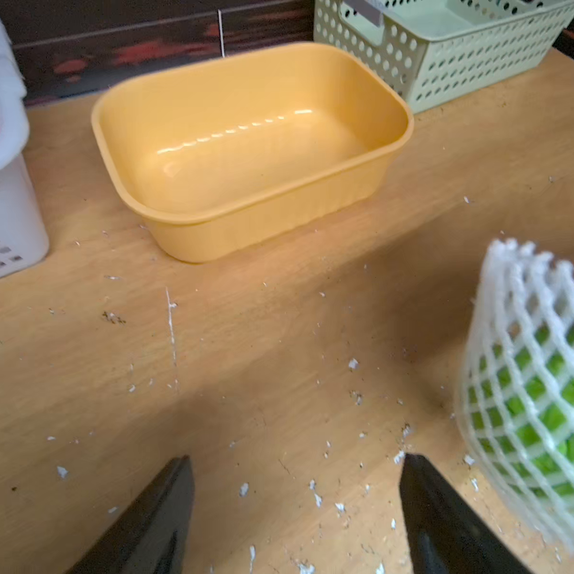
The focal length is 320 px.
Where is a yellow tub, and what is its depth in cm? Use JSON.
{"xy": [243, 144], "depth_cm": 32.5}
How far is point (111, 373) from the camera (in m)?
0.216
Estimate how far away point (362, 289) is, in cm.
26.2
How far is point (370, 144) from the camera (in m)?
0.314
